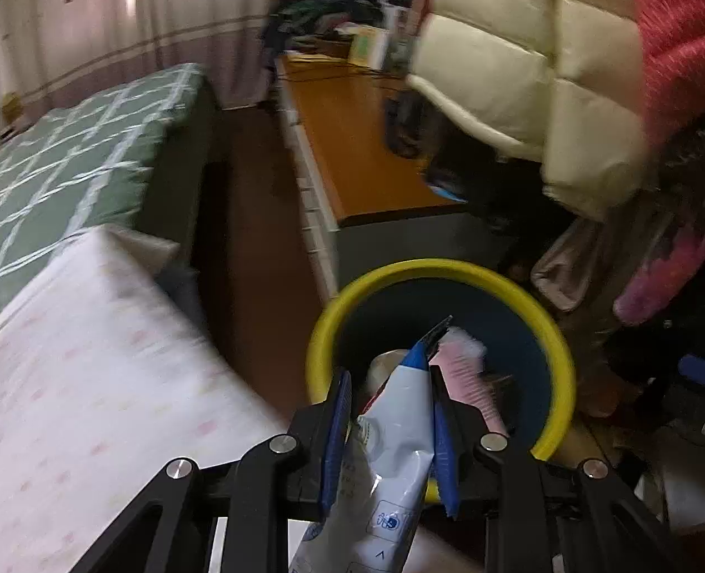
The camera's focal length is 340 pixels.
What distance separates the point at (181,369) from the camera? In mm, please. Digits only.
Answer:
207
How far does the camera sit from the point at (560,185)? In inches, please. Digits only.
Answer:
11.0
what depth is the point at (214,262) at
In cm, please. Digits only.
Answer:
138.3
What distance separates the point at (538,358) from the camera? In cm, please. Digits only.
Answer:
30.4
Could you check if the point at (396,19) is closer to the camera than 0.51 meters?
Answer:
No
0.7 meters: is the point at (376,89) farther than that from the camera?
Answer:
Yes
